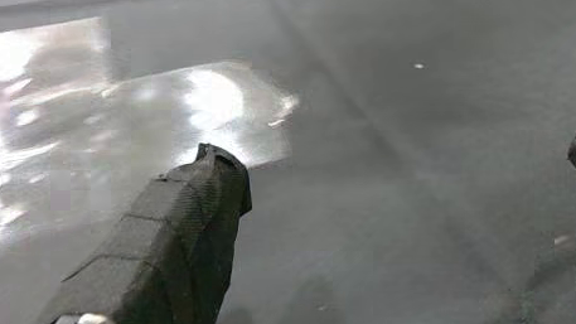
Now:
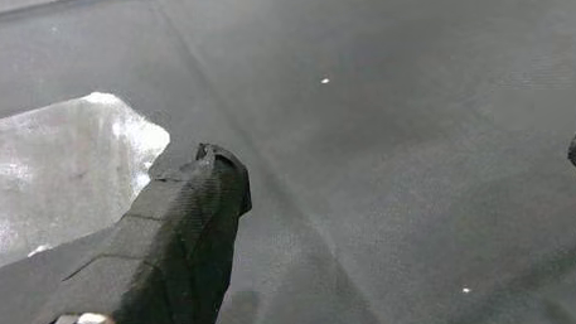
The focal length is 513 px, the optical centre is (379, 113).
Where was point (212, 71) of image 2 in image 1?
[319, 51]
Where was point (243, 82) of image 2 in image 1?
[348, 62]
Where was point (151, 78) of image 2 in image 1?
[268, 53]
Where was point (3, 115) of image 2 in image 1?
[149, 74]
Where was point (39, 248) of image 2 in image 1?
hidden
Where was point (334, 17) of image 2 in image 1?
[421, 12]
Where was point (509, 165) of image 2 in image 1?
out of view
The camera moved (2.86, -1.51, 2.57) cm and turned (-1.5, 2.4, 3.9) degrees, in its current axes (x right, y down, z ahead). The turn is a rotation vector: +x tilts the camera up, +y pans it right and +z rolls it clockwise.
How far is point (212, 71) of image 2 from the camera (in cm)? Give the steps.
Same point in image 1: (319, 51)
Lens distortion: small
Without the rotation = (319, 51) rotated by (1.5, -2.4, -3.9) degrees = (292, 42)
Parallax in x = 292 - 212 = 80 px
Pixels from centre = 292 - 379 = -87 px
Depth = (focal length * move right - pixels from centre * move ahead) / parallax = (513 * 2.86 - (-87) * 2.57) / 80 = (1467.18 - (-223.59)) / 80 = 1690.77 / 80 = 21.1 cm
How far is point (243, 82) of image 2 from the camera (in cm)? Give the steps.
Same point in image 1: (348, 62)
Lens distortion: small
Without the rotation = (348, 62) rotated by (1.5, -2.4, -3.9) degrees = (322, 51)
Parallax in x = 322 - 243 = 79 px
Pixels from centre = 322 - 379 = -57 px
Depth = (focal length * move right - pixels from centre * move ahead) / parallax = (513 * 2.86 - (-57) * 2.57) / 79 = (1467.18 - (-146.49)) / 79 = 1613.67 / 79 = 20.4 cm
